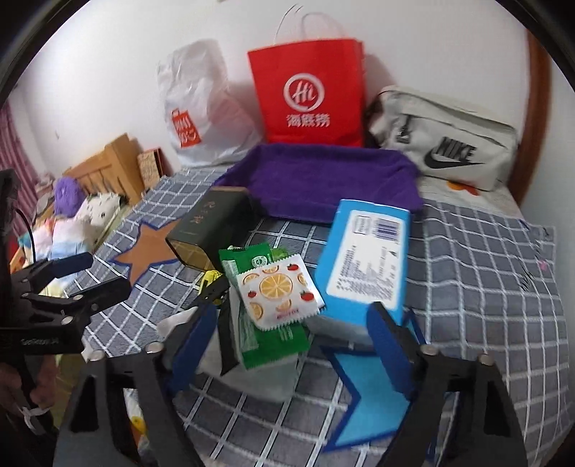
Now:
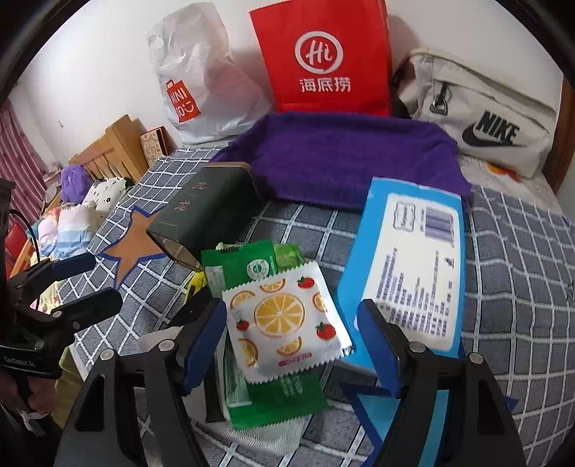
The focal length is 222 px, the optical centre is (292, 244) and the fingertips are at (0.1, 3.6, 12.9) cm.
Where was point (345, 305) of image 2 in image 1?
[319, 281]
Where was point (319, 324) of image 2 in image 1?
[302, 292]
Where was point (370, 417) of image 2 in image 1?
[345, 371]
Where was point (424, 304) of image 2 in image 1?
[375, 279]
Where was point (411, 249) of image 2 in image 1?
[365, 245]
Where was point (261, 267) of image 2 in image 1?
[262, 260]
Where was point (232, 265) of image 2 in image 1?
[241, 259]
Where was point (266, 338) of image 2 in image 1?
[267, 301]
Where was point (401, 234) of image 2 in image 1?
[358, 236]
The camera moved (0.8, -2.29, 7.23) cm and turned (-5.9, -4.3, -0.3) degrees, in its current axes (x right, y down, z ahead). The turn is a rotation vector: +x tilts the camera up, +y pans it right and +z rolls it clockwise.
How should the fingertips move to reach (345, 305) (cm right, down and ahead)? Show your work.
Match in image 1: (319, 281)
Lens distortion: small
With the camera's turn undone = (319, 281) rotated by (5.9, 4.3, 0.3) degrees = (336, 258)
Shift in y = 258 - 305 = -47 px
Pixels from centre = 258 - 244 = 14 px
Depth = (focal length * move down - pixels from centre * move ahead) / shift = (222 * (-2.29) - 14 * 7.23) / (-47) = (-508.38 - 101.22) / (-47) = -609.6 / (-47) = 13.0 cm
Right of the camera ~ 3.3 cm
Down from the camera ~ 3.7 cm
From the fingertips = (right, down, depth) - fingertips = (3.3, 3.7, 13.0) - (0.1, 3.6, 12.9) = (3.2, 0.1, 0.1) cm
Is that point where the fingertips would close? maybe
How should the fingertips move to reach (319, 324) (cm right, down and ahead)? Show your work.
Match in image 1: (302, 292)
Lens distortion: small
With the camera's turn undone = (302, 292) rotated by (5.9, 4.3, 0.3) degrees = (318, 269)
Shift in y = 269 - 324 = -55 px
Pixels from centre = 269 - 244 = 25 px
Depth = (focal length * move down - pixels from centre * move ahead) / shift = (222 * (-2.29) - 25 * 7.23) / (-55) = (-508.38 - 180.75) / (-55) = -689.13 / (-55) = 12.5 cm
Right of the camera ~ 1.6 cm
Down from the camera ~ 4.7 cm
From the fingertips = (right, down, depth) - fingertips = (1.6, 4.7, 12.5) - (0.1, 3.6, 12.9) = (1.5, 1.1, -0.4) cm
Is that point where the fingertips would close? yes
